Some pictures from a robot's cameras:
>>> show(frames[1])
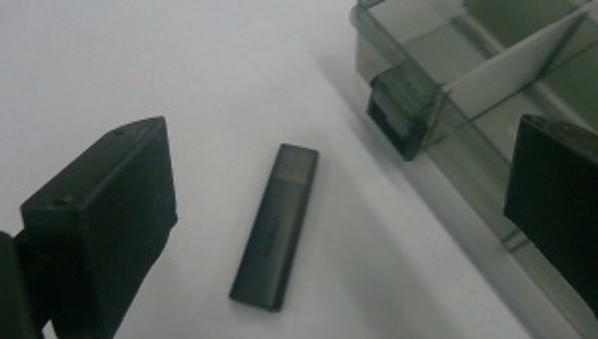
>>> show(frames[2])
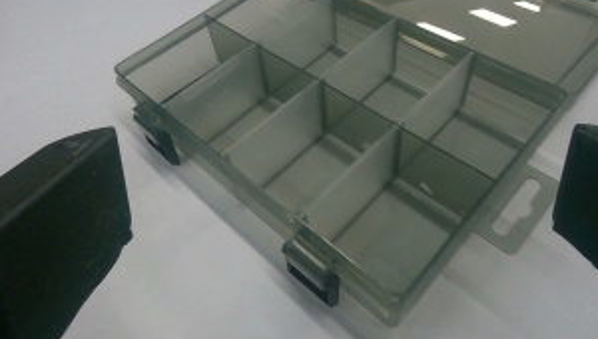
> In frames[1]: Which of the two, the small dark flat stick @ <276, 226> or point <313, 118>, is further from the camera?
point <313, 118>
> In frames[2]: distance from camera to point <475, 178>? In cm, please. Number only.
17.8
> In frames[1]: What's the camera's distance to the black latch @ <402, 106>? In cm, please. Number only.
14.9
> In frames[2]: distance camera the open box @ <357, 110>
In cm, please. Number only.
20.9
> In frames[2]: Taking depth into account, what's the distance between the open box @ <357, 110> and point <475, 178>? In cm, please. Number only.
6.3
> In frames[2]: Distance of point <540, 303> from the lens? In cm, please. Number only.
18.0
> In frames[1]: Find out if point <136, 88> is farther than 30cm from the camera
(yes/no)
no
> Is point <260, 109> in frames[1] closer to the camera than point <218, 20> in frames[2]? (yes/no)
yes
